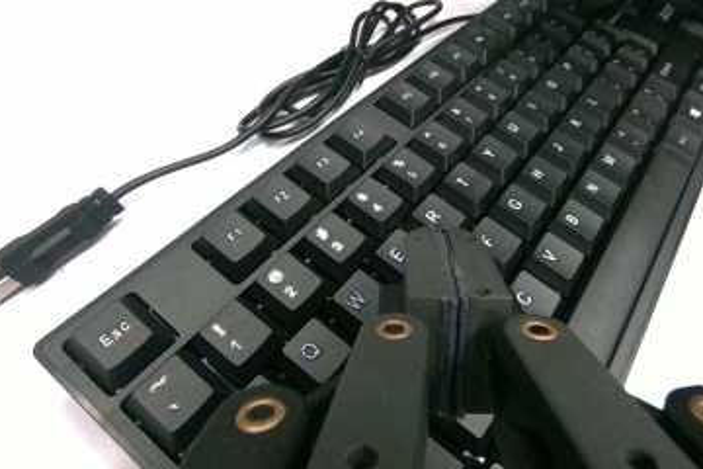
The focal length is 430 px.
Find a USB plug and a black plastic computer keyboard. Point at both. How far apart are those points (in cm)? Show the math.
USB plug: pixel (32, 256), depth ≈ 12.4 cm
Black plastic computer keyboard: pixel (532, 141), depth ≈ 16.6 cm
Offset across the image ≈ 16.6 cm
Depth offset = 16.6 - 12.4 = 4.2 cm
Straight-line distance = sqrt(offset across the image^2 + depth offset^2) = sqrt(16.6^2 + 4.2^2) = 17.1 cm
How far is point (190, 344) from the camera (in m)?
0.110
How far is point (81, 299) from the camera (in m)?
0.128
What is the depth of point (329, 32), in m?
0.220
